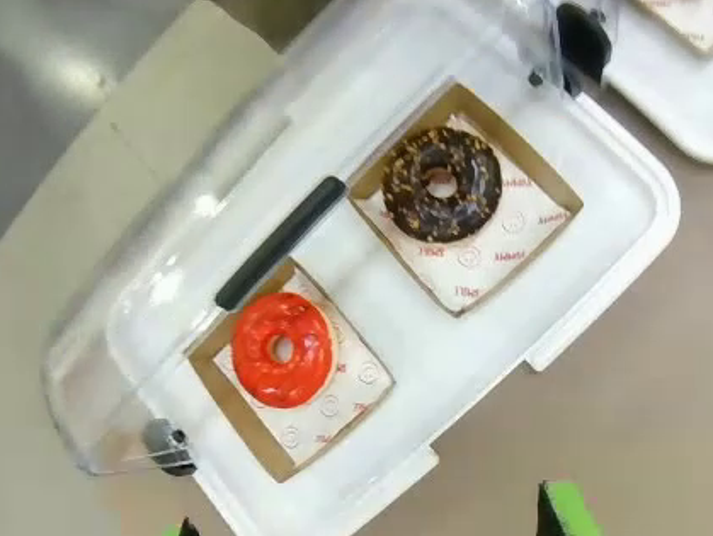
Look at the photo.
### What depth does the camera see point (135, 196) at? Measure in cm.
approximately 165.0 centimetres

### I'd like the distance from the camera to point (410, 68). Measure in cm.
approximately 33.4 centimetres

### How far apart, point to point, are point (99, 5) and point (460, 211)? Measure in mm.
approximately 1890 millimetres

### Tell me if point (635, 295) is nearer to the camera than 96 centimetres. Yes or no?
yes

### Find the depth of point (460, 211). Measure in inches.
approximately 18.2 inches

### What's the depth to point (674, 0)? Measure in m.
approximately 0.454 metres

